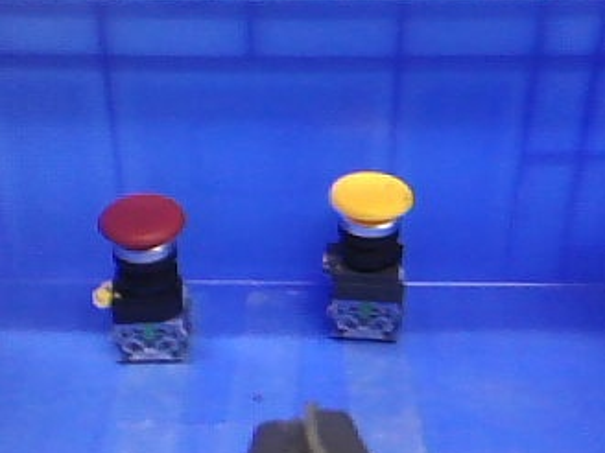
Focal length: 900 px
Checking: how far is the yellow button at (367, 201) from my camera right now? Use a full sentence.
Measured from the camera, the yellow button at (367, 201) is 40.1cm away.
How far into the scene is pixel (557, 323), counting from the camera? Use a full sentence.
Pixel (557, 323) has a depth from the camera of 44.2cm.
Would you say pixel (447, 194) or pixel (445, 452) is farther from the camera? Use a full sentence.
Between pixel (447, 194) and pixel (445, 452), the object deeper in the scene is pixel (447, 194).
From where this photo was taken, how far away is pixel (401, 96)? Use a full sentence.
The distance between the lens and pixel (401, 96) is 42.2cm.
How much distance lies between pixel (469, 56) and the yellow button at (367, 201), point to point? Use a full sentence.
The Euclidean distance from pixel (469, 56) to the yellow button at (367, 201) measures 8.2cm.
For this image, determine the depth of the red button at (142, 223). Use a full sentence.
Along the camera's viewing axis, the red button at (142, 223) is 39.1cm out.
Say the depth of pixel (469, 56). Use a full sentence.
The depth of pixel (469, 56) is 41.2cm.
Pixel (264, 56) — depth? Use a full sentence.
Pixel (264, 56) lies at roughly 41.3cm from the camera.
